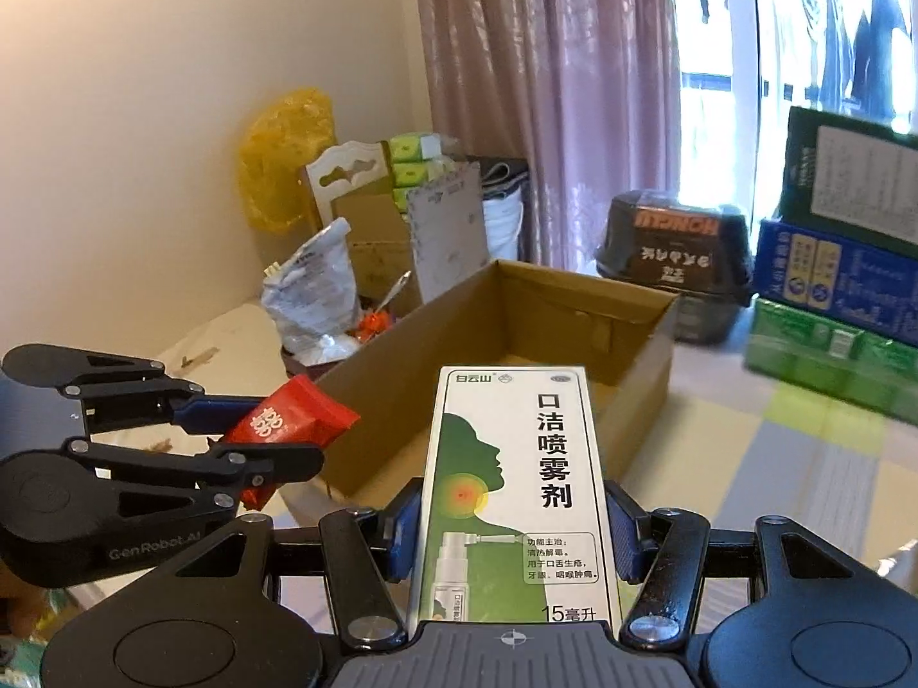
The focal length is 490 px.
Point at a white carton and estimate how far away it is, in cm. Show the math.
Position in the image: (515, 529)
Edges: (422, 497), (605, 500)
Size in the image = sqrt((605 - 422)^2 + (500 - 497)^2) = 183 px
True size: about 4.7 cm
Depth = focal length * true size / size in the image = 490 * 4.7 / 183 = 12.6 cm
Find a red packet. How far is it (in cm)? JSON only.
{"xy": [297, 412], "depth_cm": 19.9}
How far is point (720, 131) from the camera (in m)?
1.338
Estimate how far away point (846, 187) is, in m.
0.352
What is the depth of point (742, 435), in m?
0.439
